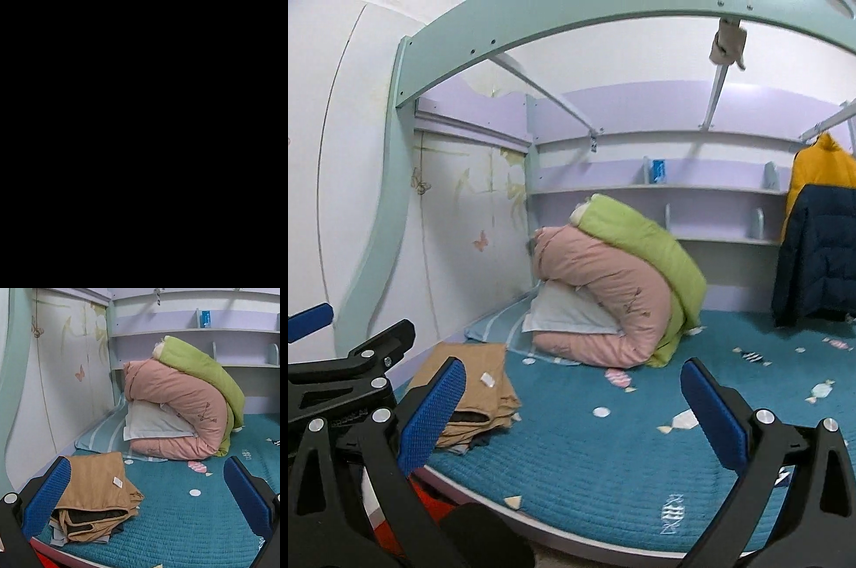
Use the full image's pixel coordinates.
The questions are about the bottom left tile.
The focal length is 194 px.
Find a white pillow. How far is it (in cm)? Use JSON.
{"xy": [153, 424], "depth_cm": 91.6}
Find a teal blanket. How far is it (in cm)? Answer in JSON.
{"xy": [194, 531], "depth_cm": 49.4}
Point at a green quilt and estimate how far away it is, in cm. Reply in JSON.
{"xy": [207, 371], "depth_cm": 94.3}
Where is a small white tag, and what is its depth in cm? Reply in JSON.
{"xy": [118, 481], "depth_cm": 55.0}
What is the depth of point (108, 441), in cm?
99.2
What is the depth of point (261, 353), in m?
1.175
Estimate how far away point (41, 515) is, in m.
0.074
